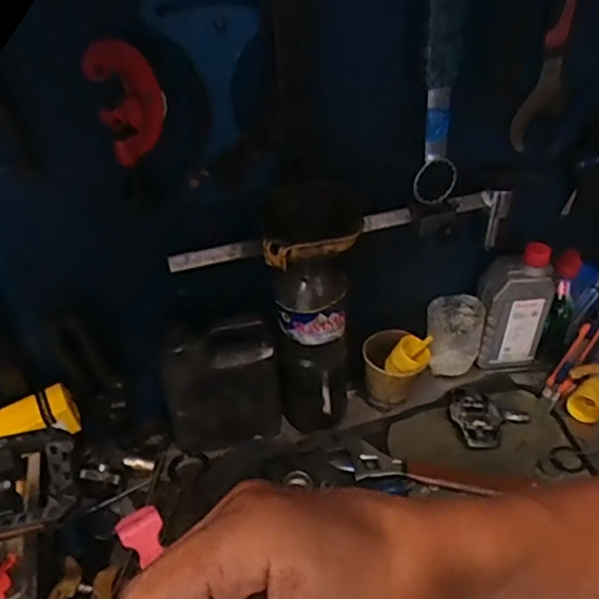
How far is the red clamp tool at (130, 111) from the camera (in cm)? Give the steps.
Opposite edges: (103, 38), (151, 150)
Real size parallel to the image plane ≈ 10.1 cm
Size in the image = √((151 − 103)² + (150 − 38)²) = 122 px
Focal length ≈ 600 px
Distance from the camera = focal length × real size ÷ size in the image = 600 × 10.1 ÷ 122 = 49.7 cm
